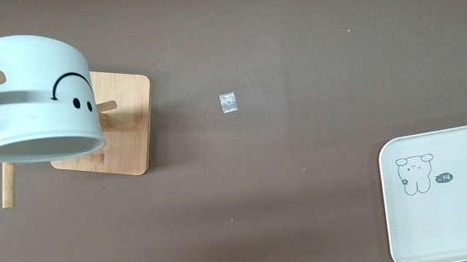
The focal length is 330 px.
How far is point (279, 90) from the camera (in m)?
0.524
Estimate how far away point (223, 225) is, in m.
0.554
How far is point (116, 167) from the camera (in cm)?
54.0
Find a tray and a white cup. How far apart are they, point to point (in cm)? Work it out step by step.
Tray: pixel (447, 179), depth ≈ 53.0 cm
White cup: pixel (42, 112), depth ≈ 25.6 cm
Offset across the image ≈ 48.8 cm
Depth offset = 53.0 - 25.6 = 27.4 cm
Distance = √(offset across the image² + depth offset²) = √(48.8² + 27.4²) = 56.0 cm
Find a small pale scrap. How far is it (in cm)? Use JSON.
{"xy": [227, 99], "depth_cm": 52.9}
